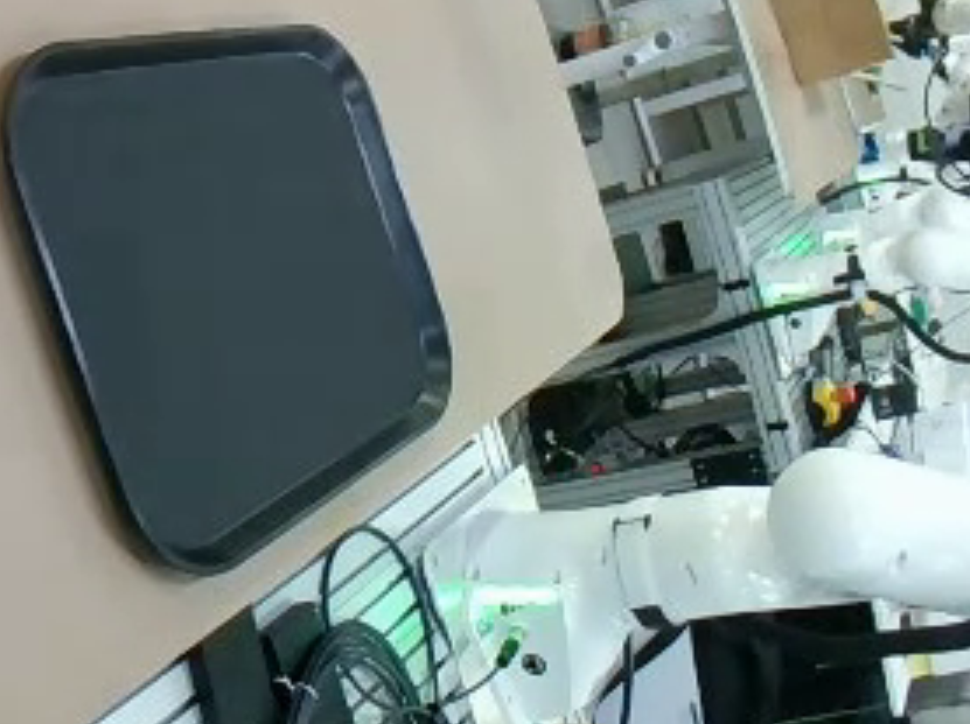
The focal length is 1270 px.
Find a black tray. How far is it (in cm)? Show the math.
Pixel: (236, 278)
Endpoints: (158, 41), (310, 506)
Apparent span = sqrt((310 - 158)**2 + (506 - 41)**2) = 489 px
True span ~ 26.4 cm
Distance from the camera = focal length * true span / apparent span = 1270 * 26.4 / 489 = 68.6 cm
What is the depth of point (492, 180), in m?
0.978
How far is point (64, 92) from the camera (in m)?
0.586
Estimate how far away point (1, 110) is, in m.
0.555
